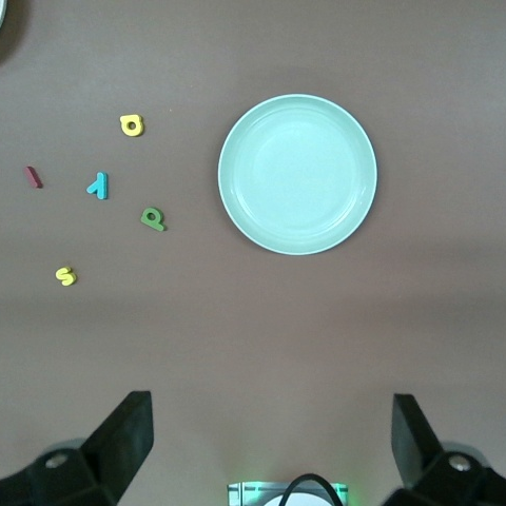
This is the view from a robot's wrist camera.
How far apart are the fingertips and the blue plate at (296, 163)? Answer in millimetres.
I'd put it at 403 millimeters.

